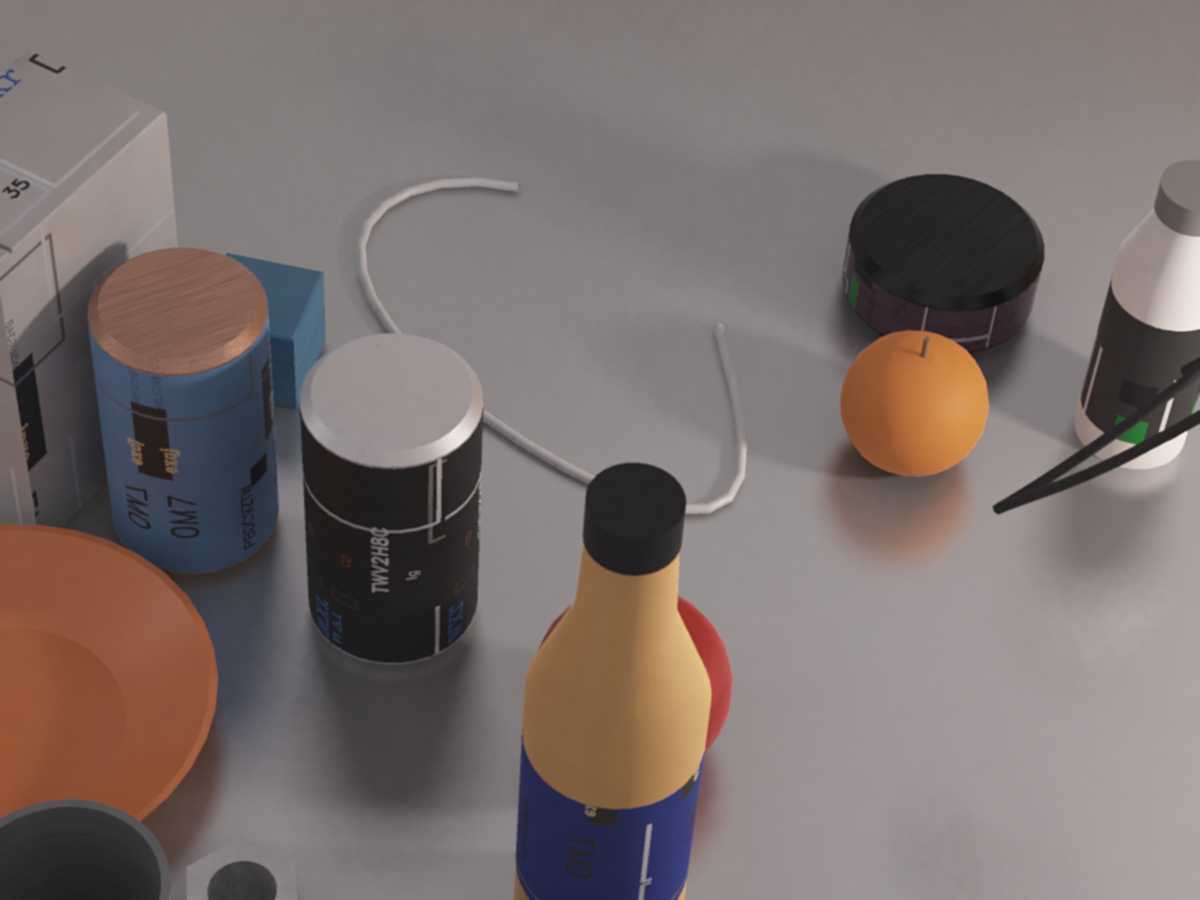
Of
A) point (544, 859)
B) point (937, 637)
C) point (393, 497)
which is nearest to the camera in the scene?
point (544, 859)

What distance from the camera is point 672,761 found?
858 millimetres

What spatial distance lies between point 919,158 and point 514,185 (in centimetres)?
19.0

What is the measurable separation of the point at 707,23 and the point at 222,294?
1.300 ft

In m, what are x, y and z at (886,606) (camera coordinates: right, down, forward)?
(0.114, 0.062, 1.078)

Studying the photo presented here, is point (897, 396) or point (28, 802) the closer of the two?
point (28, 802)

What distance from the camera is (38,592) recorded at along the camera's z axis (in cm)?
104.7

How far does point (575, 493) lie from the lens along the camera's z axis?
111.0cm

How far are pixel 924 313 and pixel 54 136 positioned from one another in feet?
1.23

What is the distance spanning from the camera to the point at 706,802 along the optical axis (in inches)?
39.79

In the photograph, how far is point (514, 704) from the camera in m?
1.04

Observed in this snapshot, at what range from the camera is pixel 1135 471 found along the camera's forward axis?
113.4 cm

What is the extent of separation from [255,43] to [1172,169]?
0.46 meters

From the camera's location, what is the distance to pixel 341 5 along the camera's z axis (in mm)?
1312

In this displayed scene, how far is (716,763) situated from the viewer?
3.355ft

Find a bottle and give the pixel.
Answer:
[615, 710]

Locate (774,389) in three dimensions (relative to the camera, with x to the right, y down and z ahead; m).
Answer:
(0.074, -0.026, 1.155)
